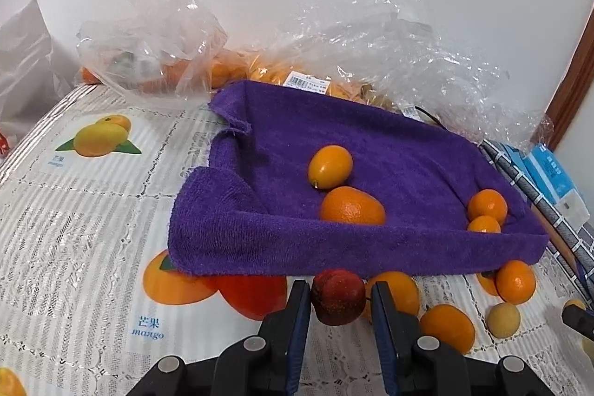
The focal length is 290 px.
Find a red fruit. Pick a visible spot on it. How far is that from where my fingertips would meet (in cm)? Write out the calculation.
Where the fingertips would meet: pixel (339, 291), depth: about 13.1 cm
Red fruit: pixel (338, 293), depth: about 11.5 cm
Forward = object depth - fingertip depth = 11.5 - 13.1 = -1.6 cm
Right of the fingertips: about 0.0 cm
Down from the fingertips: about -0.3 cm
Straight-line distance = sqrt(forward^2 + right^2 + down^2) = sqrt((-1.6)^2 + 0.0^2 + (-0.3)^2) = 1.6 cm
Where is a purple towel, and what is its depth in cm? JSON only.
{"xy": [245, 214], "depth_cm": 13.4}
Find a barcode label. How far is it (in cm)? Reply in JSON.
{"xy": [296, 79], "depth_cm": 34.9}
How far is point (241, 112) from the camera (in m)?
0.22
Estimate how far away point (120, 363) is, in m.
0.09
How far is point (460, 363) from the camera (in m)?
0.07
